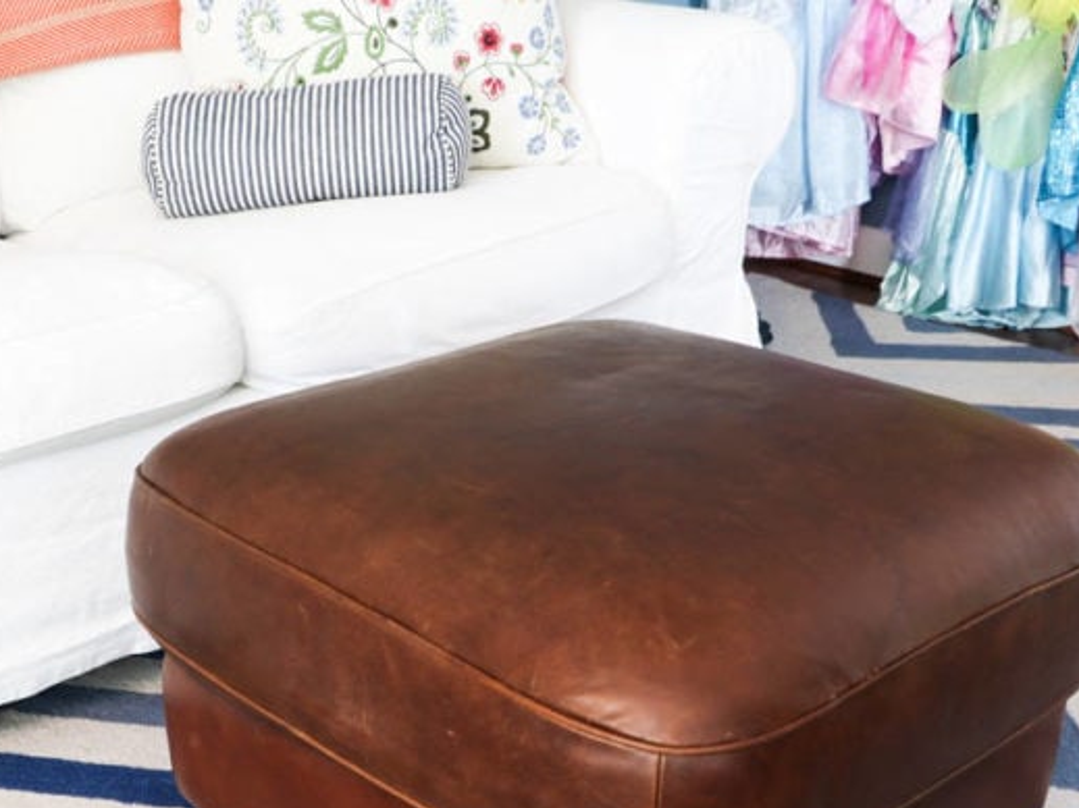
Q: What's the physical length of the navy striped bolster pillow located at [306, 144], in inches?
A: 16.2 in
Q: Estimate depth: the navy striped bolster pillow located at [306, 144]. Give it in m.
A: 2.976 m
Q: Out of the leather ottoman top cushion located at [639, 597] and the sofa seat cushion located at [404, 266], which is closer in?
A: The leather ottoman top cushion
